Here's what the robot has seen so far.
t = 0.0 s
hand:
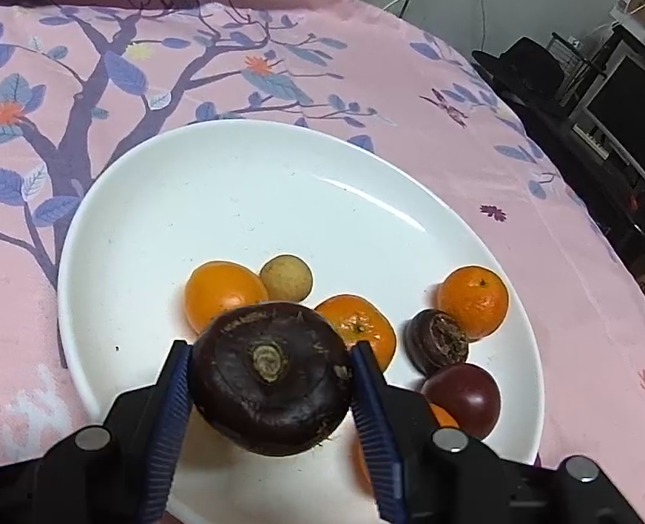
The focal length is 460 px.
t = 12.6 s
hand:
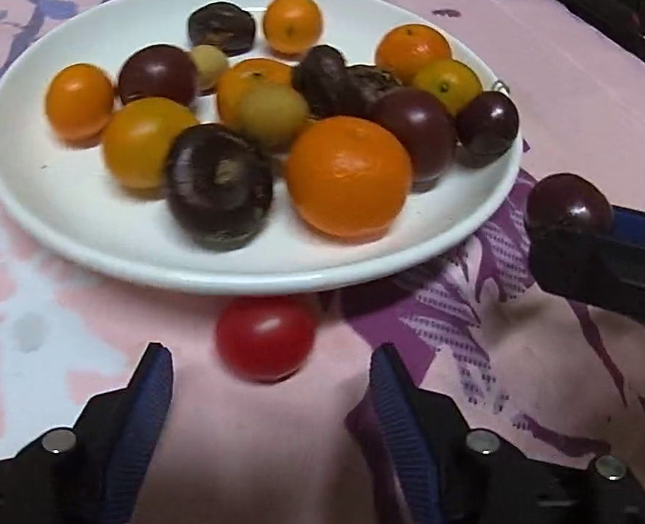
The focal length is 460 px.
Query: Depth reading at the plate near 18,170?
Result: 15.2 cm.
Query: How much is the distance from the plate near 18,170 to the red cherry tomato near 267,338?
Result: 12.4 cm.
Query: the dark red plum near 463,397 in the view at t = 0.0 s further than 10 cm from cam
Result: Yes.
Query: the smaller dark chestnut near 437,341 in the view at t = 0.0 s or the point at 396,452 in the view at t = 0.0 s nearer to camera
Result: The point at 396,452 in the view at t = 0.0 s.
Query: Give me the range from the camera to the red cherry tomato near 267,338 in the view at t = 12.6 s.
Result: 13.1 cm.
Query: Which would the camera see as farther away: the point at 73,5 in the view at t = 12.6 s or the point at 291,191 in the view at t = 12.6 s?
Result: The point at 73,5 in the view at t = 12.6 s.
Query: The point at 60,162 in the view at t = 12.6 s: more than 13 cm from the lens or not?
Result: Yes.
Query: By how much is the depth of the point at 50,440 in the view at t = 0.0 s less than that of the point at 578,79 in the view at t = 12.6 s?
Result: 16.8 cm.
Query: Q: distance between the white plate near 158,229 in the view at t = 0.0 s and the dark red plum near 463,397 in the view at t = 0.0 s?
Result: 16.7 cm.
